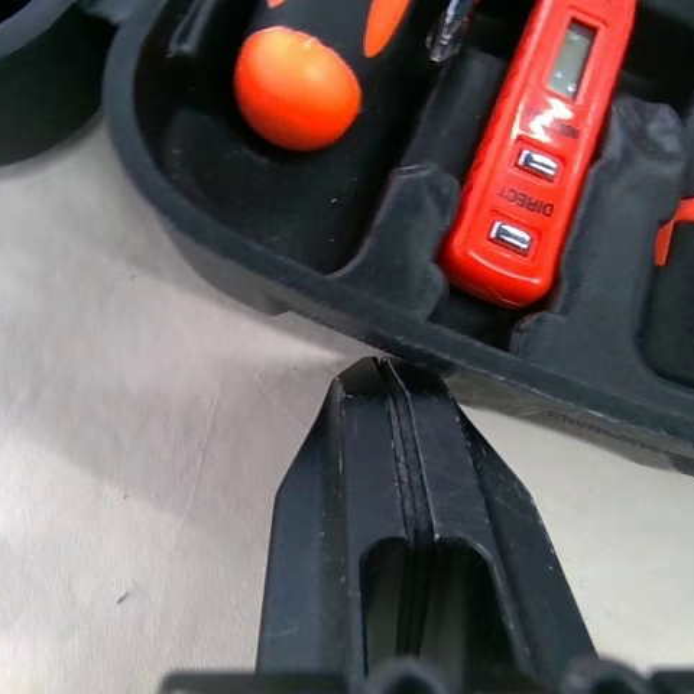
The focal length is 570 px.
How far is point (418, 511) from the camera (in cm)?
6.1
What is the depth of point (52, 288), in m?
0.10
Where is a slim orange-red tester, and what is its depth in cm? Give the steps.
Position in the image: (502, 249)
Endpoints: (488, 126), (590, 160)
Apparent size = √((590 − 488)² + (160 − 126)²) = 108 px
True size ≈ 2.0 cm
Distance = focal length × true size ÷ apparent size = 570 × 2.0 ÷ 108 = 10.6 cm
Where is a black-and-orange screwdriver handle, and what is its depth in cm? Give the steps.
Position in the image: (313, 54)
Endpoints: (234, 75), (378, 75)
Apparent size = 378 − 234 = 144 px
True size ≈ 2.5 cm
Distance = focal length × true size ÷ apparent size = 570 × 2.5 ÷ 144 = 9.9 cm
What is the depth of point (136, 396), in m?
0.10
